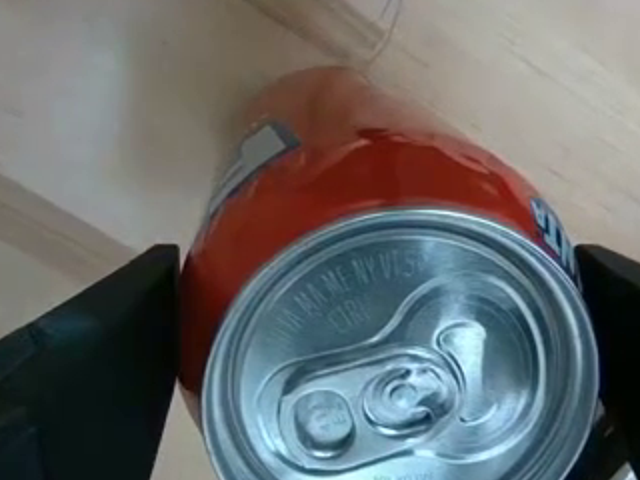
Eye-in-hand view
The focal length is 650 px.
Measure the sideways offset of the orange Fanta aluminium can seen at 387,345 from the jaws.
left by 0.4 centimetres

